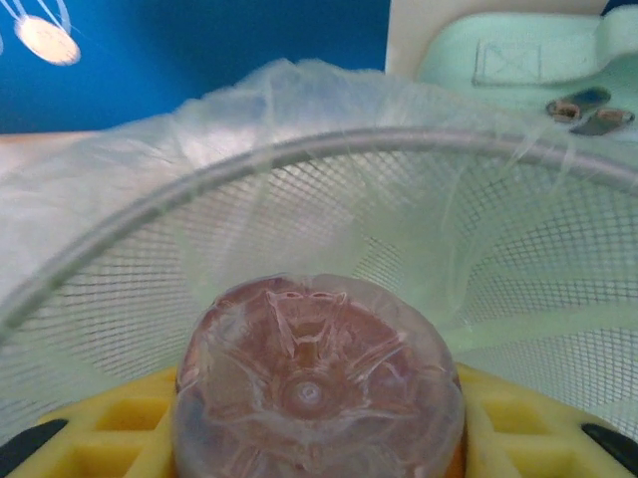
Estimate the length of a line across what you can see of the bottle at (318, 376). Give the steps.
Real size ≈ 5.1 cm
Opposite edges: (177, 376), (457, 376)
Apparent size = 457 - 177 = 280 px
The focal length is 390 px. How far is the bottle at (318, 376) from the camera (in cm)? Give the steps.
Depth = focal length · real size / apparent size = 390 · 5.1 / 280 = 7.1 cm
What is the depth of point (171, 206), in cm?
11.6
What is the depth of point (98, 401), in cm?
7.0
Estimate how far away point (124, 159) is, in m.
0.112
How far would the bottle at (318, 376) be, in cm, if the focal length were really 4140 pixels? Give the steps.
Depth = focal length · real size / apparent size = 4140 · 5.1 / 280 = 75.4 cm
